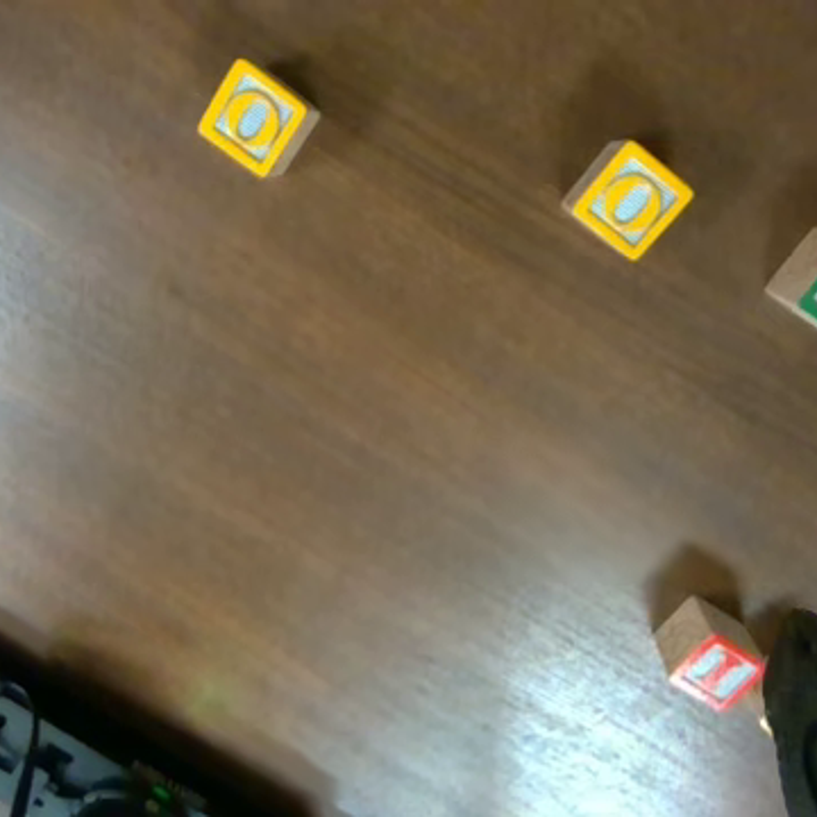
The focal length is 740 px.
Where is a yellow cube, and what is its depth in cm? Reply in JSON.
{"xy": [257, 123], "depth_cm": 26.3}
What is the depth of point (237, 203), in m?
0.305
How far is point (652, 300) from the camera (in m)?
0.296
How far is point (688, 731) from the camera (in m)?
0.360
